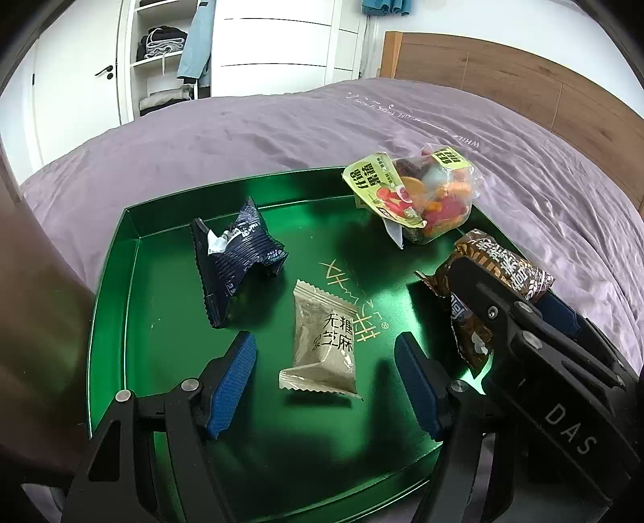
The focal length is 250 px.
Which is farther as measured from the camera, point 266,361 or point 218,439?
point 266,361

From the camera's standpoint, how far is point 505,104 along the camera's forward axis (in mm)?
604

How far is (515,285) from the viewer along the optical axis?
10.7 cm

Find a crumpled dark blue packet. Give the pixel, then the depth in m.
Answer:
(234, 258), 0.120 m

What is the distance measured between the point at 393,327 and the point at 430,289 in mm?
44

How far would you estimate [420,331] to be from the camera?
14.1cm

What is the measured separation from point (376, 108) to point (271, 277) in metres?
0.680

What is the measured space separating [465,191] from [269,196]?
6.47 inches

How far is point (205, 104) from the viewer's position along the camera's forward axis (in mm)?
585

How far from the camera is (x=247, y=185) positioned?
186 mm

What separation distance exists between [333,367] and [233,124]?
43.3 centimetres

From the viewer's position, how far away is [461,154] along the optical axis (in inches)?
14.68

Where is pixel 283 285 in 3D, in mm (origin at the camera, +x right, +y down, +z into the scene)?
(-26, 9, 155)

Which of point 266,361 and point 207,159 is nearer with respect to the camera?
point 266,361

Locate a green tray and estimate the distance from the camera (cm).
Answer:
(121, 306), 12.1 cm

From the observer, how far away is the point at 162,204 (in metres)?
0.163

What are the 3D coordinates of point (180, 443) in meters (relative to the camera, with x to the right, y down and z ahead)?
(-0.039, 0.046, 0.046)

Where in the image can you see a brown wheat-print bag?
(495, 274)

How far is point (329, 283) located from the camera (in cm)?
16.0

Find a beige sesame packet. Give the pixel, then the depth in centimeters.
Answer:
(326, 342), 10.4 centimeters
